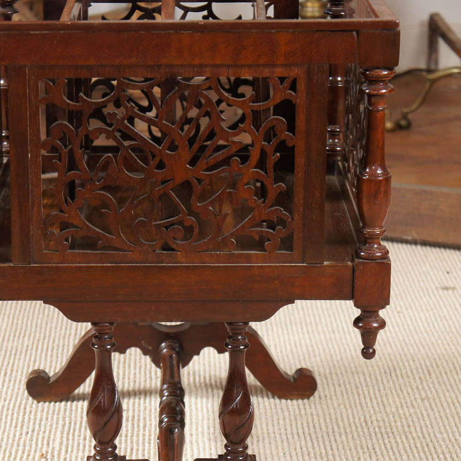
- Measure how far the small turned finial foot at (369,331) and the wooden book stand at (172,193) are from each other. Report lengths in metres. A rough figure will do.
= 0.2
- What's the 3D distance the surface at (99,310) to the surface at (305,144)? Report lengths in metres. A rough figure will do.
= 0.2
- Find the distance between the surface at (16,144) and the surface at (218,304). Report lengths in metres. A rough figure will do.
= 0.2
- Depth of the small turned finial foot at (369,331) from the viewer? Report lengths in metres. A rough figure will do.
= 1.3
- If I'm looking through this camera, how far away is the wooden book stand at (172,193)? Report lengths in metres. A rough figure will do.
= 1.3
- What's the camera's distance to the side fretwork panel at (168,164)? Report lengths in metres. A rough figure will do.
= 1.3
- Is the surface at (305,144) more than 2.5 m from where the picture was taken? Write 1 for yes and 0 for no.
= 0
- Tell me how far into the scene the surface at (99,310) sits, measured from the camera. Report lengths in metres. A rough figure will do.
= 1.3
